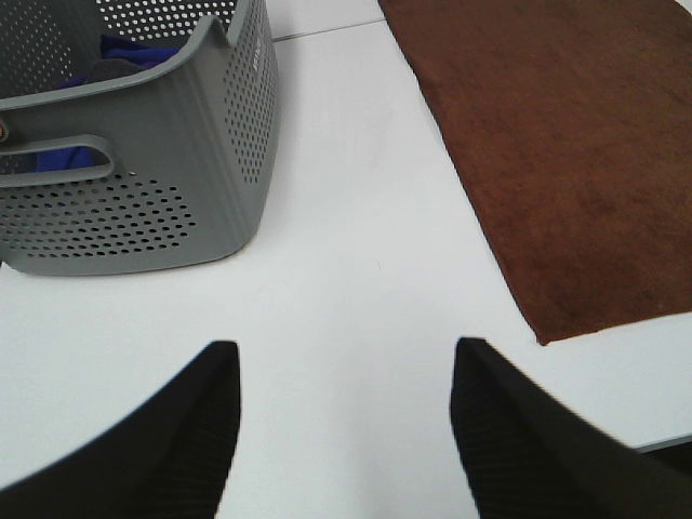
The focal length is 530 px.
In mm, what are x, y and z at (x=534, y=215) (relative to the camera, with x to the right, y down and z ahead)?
(163, -17, 459)

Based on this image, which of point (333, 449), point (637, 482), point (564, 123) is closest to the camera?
point (637, 482)

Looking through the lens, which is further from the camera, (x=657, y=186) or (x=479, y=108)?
(x=479, y=108)

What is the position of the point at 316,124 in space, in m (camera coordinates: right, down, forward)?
(-0.030, -0.120, 0.576)

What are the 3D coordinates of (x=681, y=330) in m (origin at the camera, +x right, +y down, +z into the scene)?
(0.238, 0.067, 0.380)

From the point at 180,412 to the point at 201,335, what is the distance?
35.0 cm

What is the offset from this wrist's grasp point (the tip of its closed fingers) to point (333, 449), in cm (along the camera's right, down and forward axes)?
(-0.7, 10.9, 23.3)

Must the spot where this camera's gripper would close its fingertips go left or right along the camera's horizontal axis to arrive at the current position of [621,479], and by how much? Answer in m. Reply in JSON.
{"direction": "right", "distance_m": 0.035}

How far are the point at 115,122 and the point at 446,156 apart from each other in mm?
306

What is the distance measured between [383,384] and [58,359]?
0.255 metres

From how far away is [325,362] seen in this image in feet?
1.292

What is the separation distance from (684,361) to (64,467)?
402mm

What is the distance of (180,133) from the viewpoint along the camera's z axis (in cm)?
35.7

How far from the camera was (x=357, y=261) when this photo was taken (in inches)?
17.77

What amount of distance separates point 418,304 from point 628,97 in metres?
0.325

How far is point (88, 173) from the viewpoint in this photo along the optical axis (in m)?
0.361

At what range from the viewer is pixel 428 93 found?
0.586m

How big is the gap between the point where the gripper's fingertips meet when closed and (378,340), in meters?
0.286

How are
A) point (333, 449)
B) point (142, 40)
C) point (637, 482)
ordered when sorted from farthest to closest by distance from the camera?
point (142, 40) > point (333, 449) > point (637, 482)

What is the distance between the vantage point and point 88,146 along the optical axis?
0.340 meters

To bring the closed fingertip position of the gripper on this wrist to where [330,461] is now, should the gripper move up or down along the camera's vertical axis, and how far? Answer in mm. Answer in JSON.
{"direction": "down", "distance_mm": 115}

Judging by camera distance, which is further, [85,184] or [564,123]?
[564,123]

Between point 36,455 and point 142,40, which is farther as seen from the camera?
point 142,40

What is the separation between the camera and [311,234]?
47.7 cm

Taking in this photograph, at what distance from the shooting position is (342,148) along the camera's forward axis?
54.7 cm

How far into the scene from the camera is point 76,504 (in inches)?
2.41

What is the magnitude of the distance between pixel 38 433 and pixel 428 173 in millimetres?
381
